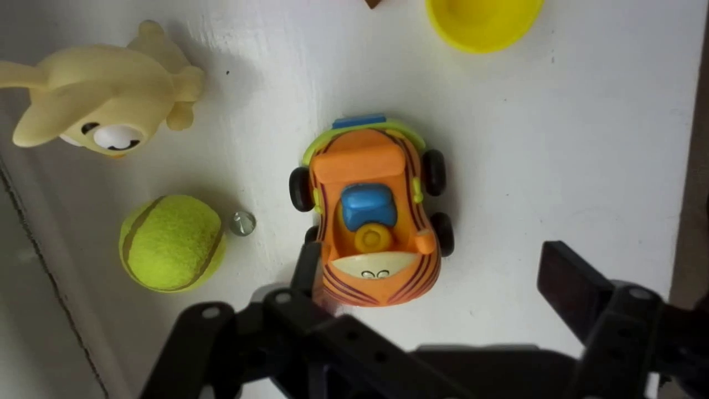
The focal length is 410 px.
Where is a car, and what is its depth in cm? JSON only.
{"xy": [363, 178], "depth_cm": 21.4}
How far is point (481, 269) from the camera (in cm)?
29.1
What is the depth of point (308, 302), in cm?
11.5
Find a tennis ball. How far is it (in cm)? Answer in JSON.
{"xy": [170, 243], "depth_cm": 23.9}
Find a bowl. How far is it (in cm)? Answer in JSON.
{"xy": [481, 25], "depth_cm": 21.7}
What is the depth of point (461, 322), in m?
0.308
